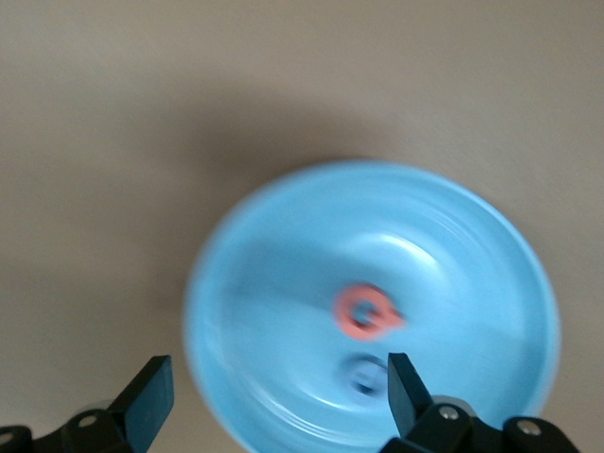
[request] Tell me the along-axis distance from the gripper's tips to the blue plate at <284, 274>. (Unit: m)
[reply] 0.053 m.
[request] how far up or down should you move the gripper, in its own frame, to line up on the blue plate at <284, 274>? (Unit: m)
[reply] Up: 0.027 m.
